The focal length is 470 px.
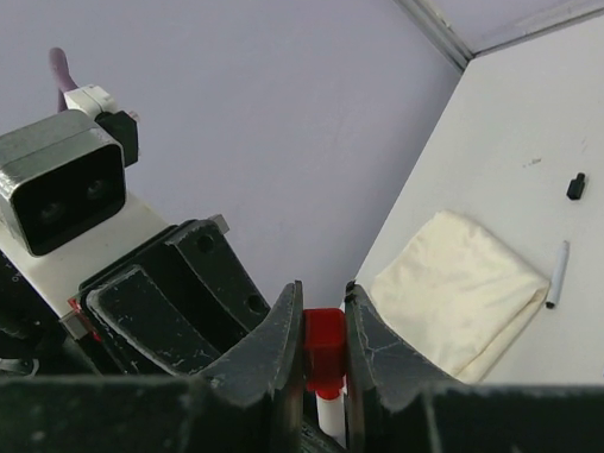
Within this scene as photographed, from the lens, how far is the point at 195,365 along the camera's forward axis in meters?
0.167

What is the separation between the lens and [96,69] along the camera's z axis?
0.677 m

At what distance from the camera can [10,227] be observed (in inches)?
6.55

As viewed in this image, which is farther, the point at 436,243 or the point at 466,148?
the point at 466,148

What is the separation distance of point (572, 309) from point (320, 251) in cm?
45.9

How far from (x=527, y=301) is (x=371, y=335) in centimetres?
46.2

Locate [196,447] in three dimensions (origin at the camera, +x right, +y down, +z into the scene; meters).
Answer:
(-0.009, 0.018, 0.038)

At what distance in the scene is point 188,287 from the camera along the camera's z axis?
7.37 inches

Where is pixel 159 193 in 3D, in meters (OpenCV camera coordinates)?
(-0.216, -0.050, 0.723)

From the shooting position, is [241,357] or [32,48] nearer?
[241,357]

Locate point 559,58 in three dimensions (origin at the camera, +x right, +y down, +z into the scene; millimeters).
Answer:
(397, -259, 694)

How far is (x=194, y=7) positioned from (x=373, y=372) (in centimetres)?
76.3

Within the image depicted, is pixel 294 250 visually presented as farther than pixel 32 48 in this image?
Yes

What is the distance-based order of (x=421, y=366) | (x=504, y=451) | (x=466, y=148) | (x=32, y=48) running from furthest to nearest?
(x=466, y=148) → (x=32, y=48) → (x=421, y=366) → (x=504, y=451)

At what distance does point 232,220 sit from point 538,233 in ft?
1.517

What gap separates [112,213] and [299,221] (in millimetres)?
642

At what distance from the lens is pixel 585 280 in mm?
467

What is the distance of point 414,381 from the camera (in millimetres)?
73

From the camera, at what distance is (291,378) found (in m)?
0.083

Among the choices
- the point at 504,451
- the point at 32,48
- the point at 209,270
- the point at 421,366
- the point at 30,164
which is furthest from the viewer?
the point at 32,48

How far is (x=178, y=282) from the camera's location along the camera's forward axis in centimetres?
18.5

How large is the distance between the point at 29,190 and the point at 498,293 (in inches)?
19.77

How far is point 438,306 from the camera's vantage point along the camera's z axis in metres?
0.599
